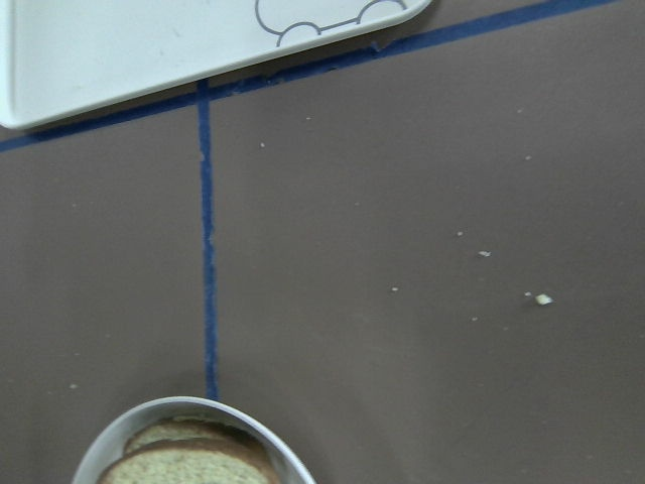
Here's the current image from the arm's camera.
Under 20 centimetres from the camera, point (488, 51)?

No

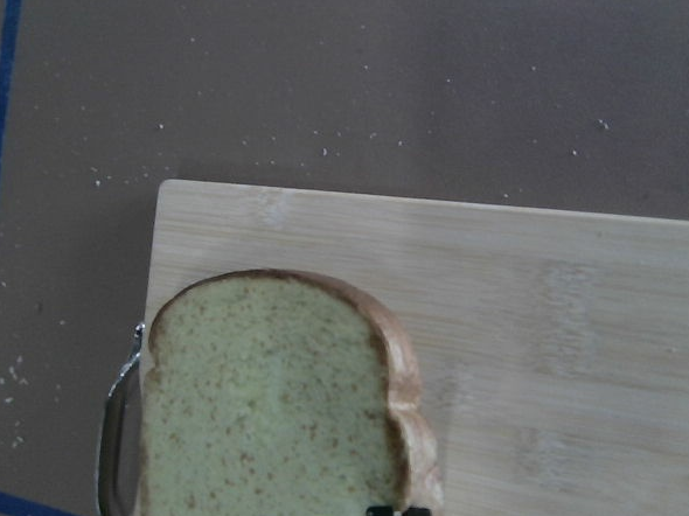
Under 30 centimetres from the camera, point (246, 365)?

Yes

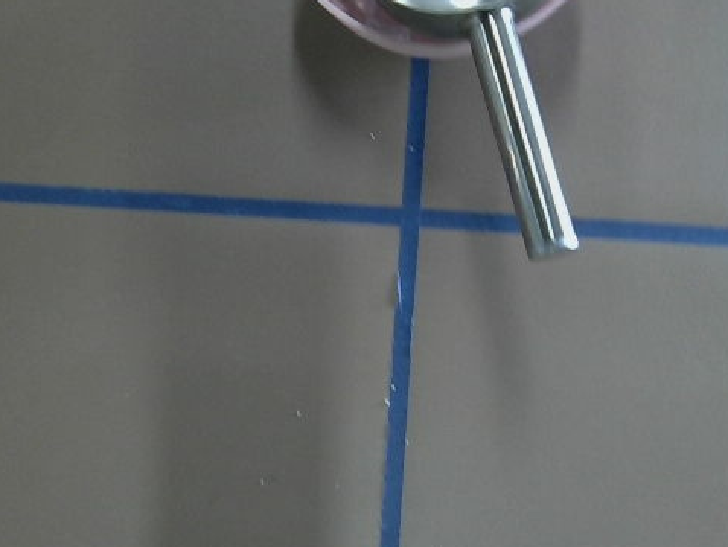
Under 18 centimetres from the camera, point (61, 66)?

No

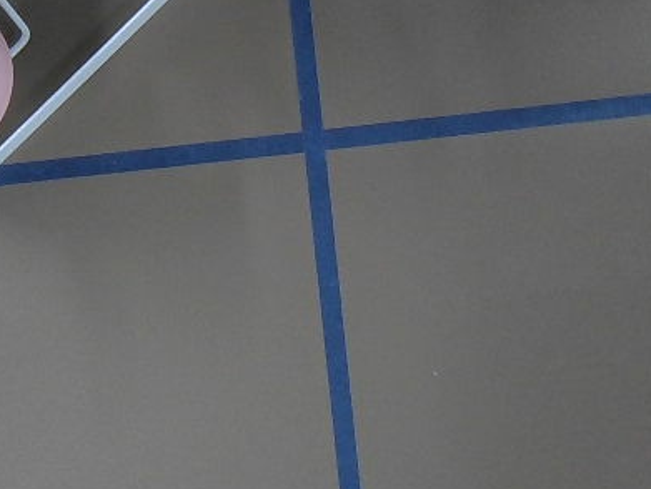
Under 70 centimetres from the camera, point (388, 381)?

Yes

